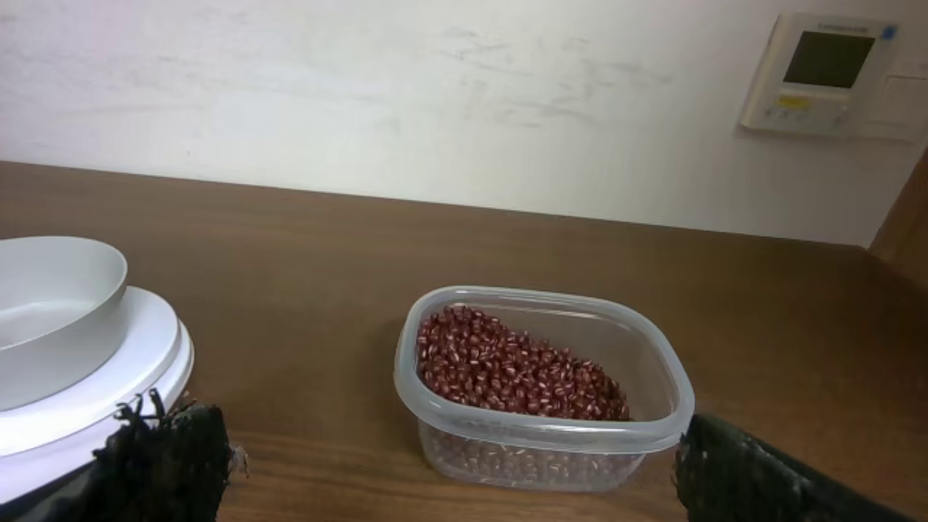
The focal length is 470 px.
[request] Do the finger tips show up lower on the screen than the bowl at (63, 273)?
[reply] Yes.
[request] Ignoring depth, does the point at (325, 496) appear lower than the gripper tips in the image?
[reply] Yes.
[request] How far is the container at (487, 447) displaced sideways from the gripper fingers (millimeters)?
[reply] Right 14 mm.
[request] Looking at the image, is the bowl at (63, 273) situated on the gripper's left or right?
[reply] Left.
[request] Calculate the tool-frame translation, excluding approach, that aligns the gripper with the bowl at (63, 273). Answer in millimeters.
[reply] Left 259 mm and down 63 mm.
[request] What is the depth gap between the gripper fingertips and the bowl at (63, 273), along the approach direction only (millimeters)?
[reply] 198 mm.
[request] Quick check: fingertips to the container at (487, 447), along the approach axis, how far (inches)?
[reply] 4.3 in.
